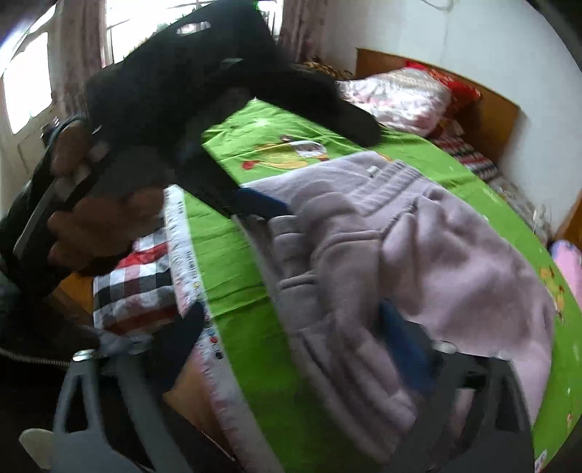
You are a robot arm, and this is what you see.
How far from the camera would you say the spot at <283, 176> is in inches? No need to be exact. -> The spot at <283, 176> has a depth from the camera of 9 inches.
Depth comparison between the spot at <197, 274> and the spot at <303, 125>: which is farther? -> Between the spot at <197, 274> and the spot at <303, 125>, the one lying at greater depth is the spot at <303, 125>.
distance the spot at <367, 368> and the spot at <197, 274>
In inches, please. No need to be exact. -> The vector from the spot at <367, 368> to the spot at <197, 274> has a length of 6 inches.
